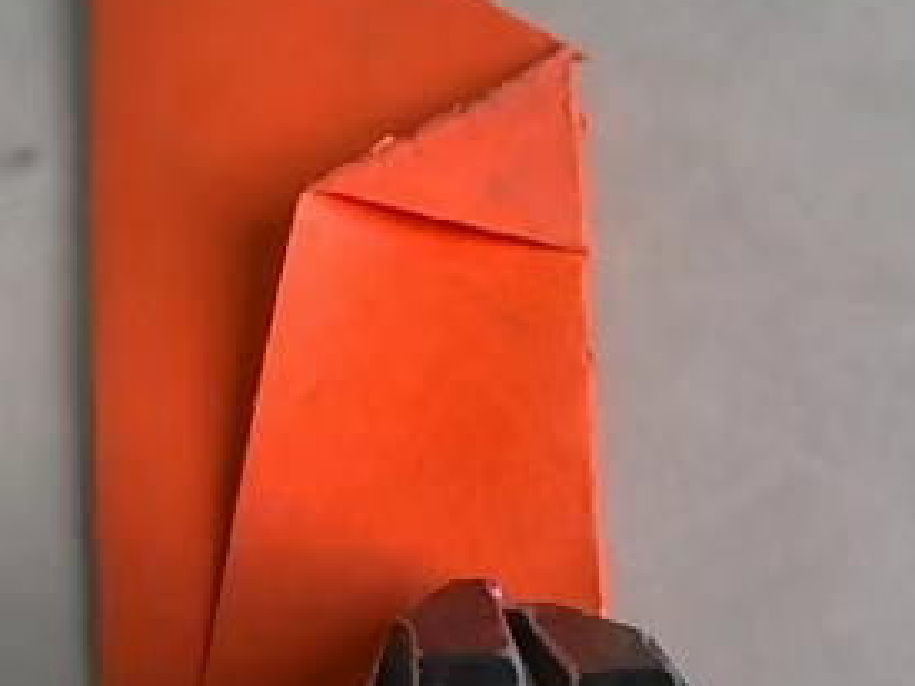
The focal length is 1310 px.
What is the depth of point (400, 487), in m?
0.111
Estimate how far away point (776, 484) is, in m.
0.119
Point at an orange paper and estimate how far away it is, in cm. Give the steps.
Location: (337, 178)
Opposite edges: (93, 481), (592, 468)
Size in pixels = sqrt((592 - 93)**2 + (481 - 468)**2) = 499 px
Real size ~ 4.3 cm
Distance from the camera = focal length * real size / size in pixels = 1310 * 4.3 / 499 = 11.3 cm
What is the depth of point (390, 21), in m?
0.132
